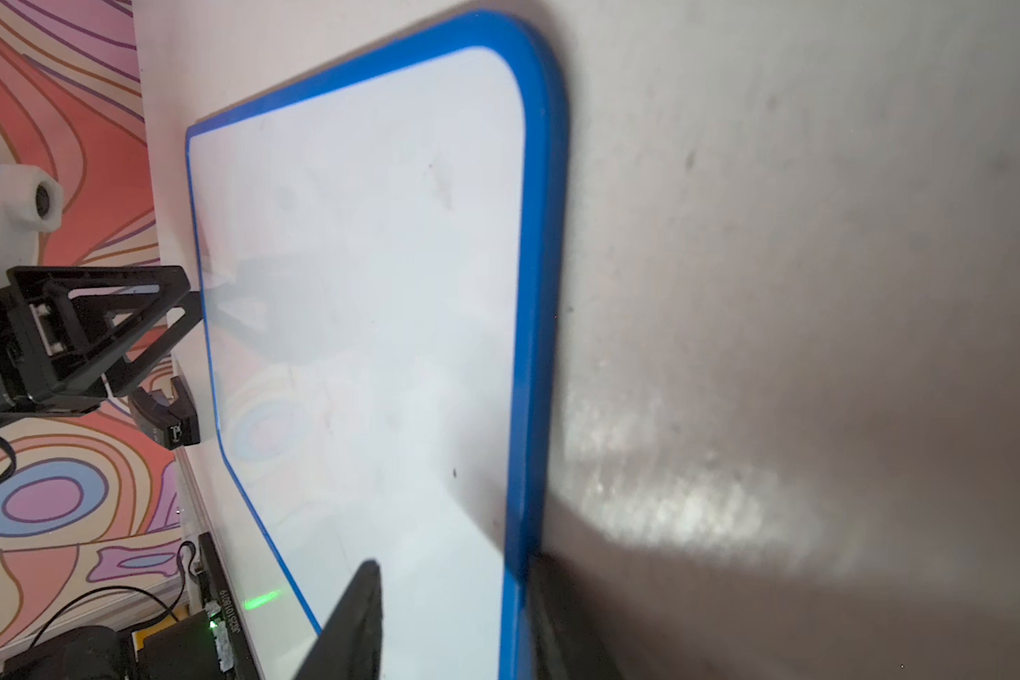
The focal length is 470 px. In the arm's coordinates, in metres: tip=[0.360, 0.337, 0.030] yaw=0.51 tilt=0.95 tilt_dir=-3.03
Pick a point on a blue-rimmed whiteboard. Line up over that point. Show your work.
Blue-rimmed whiteboard: pixel (380, 182)
Where the gripper would land: (519, 554)
Offset right in the image ≈ -0.041 m
Offset up in the image ≈ 0.078 m
Image right, in the arm's axes = (cos(yaw), sin(yaw)) = (cos(0.51), sin(0.51)) = (0.873, 0.488)
Image up, in the arm's axes = (-sin(yaw), cos(yaw)) = (-0.488, 0.873)
Move = offset right × image right + offset up × image up = -0.041 × (0.873, 0.488) + 0.078 × (-0.488, 0.873) = (-0.074, 0.048) m
New position = tip + move = (0.360, 0.337) + (-0.074, 0.048) = (0.286, 0.385) m
Distance to move = √((-0.074)² + 0.048²) = 0.088 m
Lined up to begin with (within 0.02 m)? 0.088 ≥ 0.02, so no
